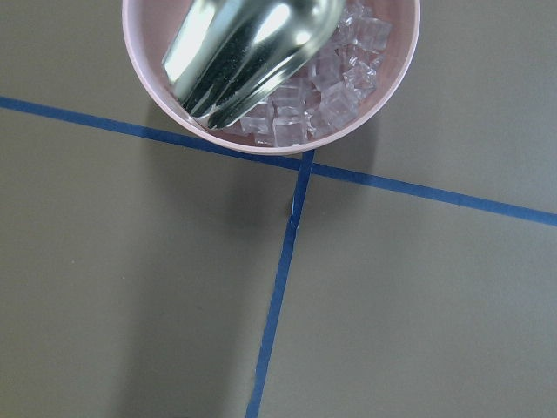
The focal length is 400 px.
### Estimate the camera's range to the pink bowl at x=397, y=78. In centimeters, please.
26.9 centimeters

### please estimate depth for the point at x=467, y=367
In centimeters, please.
34.1 centimeters

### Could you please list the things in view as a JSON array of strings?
["pink round container", "clear ice-like cubes", "shiny metal scoop-like object", "grey-brown surface", "blue lines"]

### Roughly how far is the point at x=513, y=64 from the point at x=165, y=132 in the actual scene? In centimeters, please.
32.3 centimeters

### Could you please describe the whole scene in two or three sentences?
A pink, round container holding clear, ice-like cubes sits at the top of the view, with a shiny metal scoop-like object over it. The surface beneath is a plain grey-brown, marked with blue lines that meet near the container's edge.

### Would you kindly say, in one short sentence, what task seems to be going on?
It looks like clear, ice-like cubes are being scooped from a container.

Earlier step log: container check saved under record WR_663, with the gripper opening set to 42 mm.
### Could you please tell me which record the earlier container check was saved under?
The container check was saved under record WR_663.

